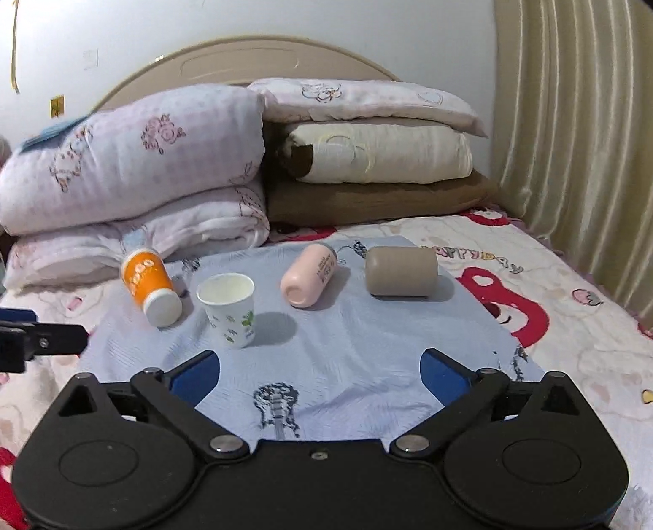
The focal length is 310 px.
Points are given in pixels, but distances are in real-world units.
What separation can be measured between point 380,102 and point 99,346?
76.1cm

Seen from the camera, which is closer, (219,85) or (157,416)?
(157,416)

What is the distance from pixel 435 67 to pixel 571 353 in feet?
3.889

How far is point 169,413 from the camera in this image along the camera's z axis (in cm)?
5.9

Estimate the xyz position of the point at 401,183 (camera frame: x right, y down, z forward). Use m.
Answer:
(0.194, -0.213, 0.778)

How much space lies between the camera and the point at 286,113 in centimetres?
64.8

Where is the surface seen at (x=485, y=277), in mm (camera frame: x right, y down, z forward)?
(325, 23, 584)

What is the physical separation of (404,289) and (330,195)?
353mm

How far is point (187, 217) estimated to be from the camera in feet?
1.829

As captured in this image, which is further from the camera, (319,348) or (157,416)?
(319,348)

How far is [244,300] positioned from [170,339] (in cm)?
15.1

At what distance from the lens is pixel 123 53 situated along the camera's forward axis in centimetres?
76.3

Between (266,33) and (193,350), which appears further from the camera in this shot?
(266,33)

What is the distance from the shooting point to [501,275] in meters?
0.591

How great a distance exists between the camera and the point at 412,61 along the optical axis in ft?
3.404

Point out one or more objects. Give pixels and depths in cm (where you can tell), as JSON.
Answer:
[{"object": "orange cup", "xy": [149, 286], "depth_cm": 41.2}, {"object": "light blue cloth", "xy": [349, 351], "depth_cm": 38.8}, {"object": "taupe cup", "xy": [401, 271], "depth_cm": 45.2}, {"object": "pink cup", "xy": [308, 275], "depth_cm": 44.9}, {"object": "cream curtain", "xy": [584, 137]}, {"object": "printed bedsheet", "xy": [576, 325], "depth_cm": 43.5}]

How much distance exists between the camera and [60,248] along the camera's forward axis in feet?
1.540

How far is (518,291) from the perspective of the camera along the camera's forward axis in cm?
53.7
